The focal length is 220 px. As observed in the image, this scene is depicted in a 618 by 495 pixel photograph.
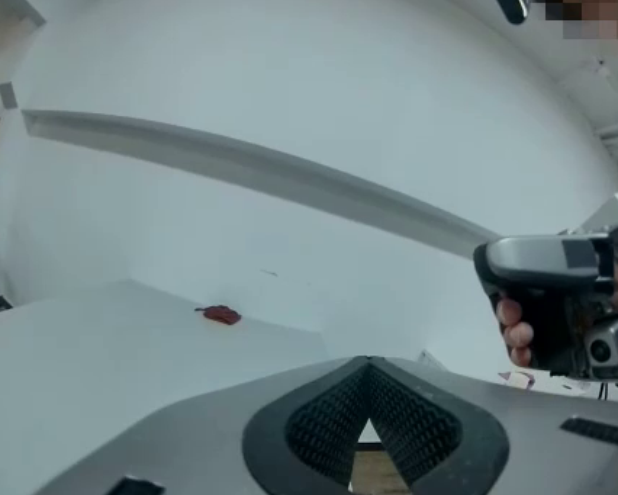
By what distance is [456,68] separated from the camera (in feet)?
2.339

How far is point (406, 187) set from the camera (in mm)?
738

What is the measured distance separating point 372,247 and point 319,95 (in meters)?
0.629

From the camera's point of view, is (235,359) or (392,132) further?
(392,132)

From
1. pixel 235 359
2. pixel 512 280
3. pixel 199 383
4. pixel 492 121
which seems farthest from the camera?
pixel 492 121

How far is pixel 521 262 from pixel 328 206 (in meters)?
0.804

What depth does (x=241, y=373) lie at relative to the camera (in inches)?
22.49

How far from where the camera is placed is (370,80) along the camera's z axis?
0.718 metres

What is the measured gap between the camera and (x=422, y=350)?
89.7 centimetres

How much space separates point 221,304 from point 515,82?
1.917 meters

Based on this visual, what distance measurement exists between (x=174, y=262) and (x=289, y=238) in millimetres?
501

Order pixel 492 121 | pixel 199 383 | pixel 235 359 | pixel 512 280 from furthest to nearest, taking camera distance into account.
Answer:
1. pixel 492 121
2. pixel 235 359
3. pixel 199 383
4. pixel 512 280

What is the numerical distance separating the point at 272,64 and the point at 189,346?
101.3 cm

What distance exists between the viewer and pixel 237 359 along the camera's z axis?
2.065 ft

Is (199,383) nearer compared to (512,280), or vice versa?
(512,280)

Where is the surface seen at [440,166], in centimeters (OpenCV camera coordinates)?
(50.5, -33.2, 73.5)

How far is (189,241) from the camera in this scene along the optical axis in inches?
34.99

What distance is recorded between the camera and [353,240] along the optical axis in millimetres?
877

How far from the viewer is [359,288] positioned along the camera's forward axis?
2.918 feet

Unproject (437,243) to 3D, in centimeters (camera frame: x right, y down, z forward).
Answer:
(57.6, -2.3, 87.7)

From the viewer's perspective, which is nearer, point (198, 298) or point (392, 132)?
point (392, 132)

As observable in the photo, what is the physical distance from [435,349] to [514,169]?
993mm

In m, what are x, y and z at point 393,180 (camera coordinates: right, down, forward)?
(0.301, -0.248, 0.736)
